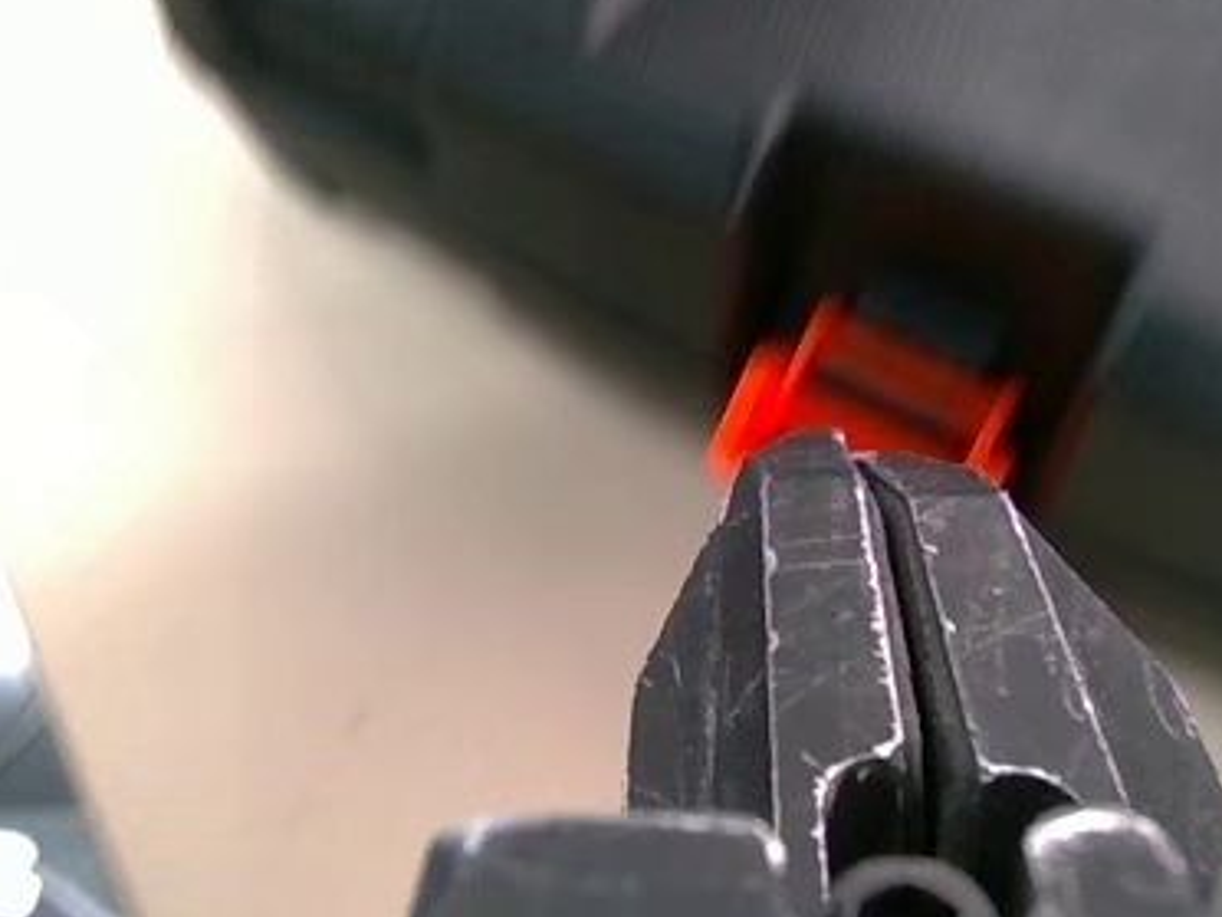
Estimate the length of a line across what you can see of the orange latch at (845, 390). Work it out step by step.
Actual span ≈ 2.8 cm
Edge pixels: (735, 388), (1021, 395)
Span in the image = √((1021 − 735)² + (395 − 388)²) = 286 px
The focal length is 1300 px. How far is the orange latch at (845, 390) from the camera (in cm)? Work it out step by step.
Distance from the camera = focal length × actual span ÷ span in the image = 1300 × 2.8 ÷ 286 = 12.7 cm
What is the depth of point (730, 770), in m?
0.062
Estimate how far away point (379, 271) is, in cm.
19.2
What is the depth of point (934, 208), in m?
0.127
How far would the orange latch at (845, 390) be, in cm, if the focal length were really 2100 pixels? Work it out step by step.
Distance from the camera = focal length × actual span ÷ span in the image = 2100 × 2.8 ÷ 286 = 20.6 cm
